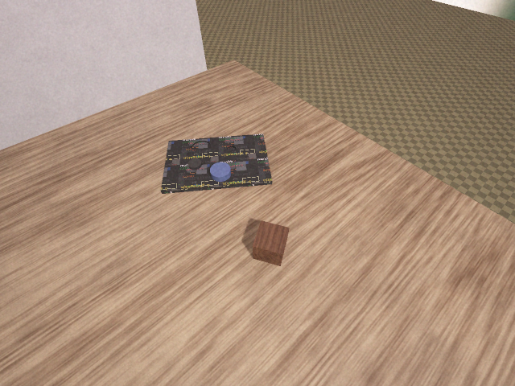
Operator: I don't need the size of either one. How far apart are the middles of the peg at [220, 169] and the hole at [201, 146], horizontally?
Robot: Approx. 8.6 cm.
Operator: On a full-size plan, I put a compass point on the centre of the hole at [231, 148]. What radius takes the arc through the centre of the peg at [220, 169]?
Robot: Approx. 6.8 cm.
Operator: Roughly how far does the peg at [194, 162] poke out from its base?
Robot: Approx. 0.6 cm.
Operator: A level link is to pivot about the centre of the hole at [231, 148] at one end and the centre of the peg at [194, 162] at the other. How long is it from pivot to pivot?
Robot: Approx. 7.8 cm.
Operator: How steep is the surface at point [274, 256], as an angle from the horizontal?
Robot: Approx. 89 degrees.
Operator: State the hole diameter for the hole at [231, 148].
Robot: Approx. 1.8 cm.
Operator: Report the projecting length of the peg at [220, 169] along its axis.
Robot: Approx. 1.2 cm.
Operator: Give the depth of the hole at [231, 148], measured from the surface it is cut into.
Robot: Approx. 0.3 cm.
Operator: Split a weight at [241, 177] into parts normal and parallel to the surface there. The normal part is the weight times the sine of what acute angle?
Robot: Approx. 90 degrees.
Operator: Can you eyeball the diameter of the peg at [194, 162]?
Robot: Approx. 2.4 cm.
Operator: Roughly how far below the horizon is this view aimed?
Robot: Approx. 53 degrees.
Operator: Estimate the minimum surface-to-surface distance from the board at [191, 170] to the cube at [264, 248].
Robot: Approx. 9.7 cm.
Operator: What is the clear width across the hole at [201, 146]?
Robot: Approx. 3.8 cm.
